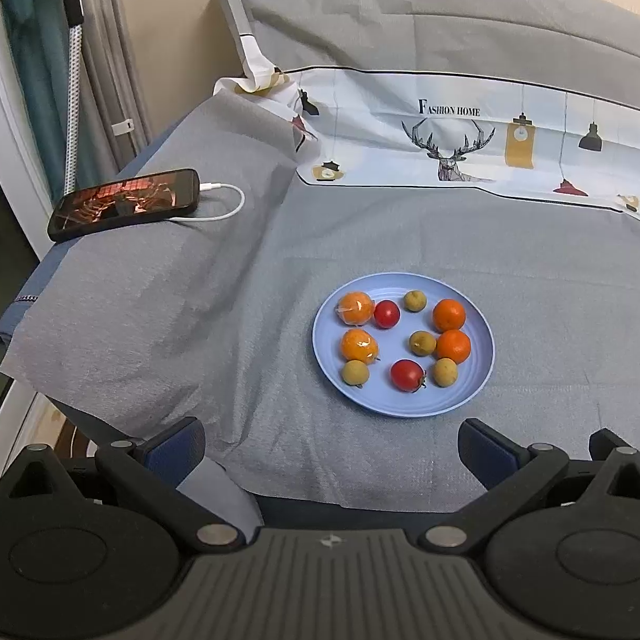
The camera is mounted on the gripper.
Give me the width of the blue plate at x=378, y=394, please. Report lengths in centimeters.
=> Approximately 19.3cm.
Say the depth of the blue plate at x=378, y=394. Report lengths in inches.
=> Approximately 14.8in.
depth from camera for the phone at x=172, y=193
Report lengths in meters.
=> Approximately 0.338m.
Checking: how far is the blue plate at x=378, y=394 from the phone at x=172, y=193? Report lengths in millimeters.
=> Approximately 282mm.
